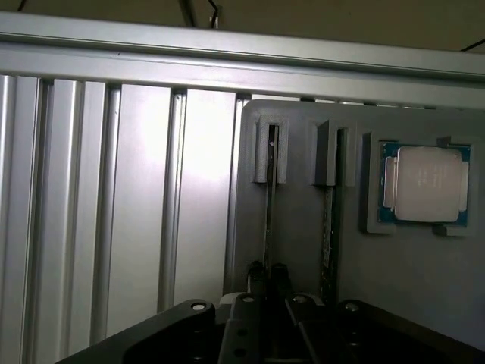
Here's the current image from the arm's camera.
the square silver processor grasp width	4.8 cm.
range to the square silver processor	16.5 cm.
